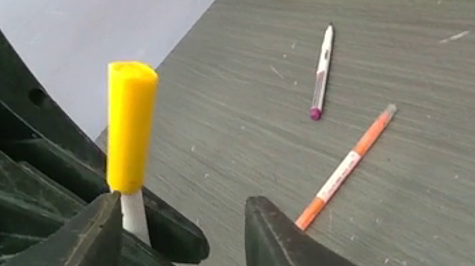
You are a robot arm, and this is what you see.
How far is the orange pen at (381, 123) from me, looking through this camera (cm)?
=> 43.8 centimeters
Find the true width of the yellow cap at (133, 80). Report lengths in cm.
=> 1.1 centimeters
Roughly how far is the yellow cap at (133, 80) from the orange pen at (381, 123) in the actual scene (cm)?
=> 35.5 centimeters
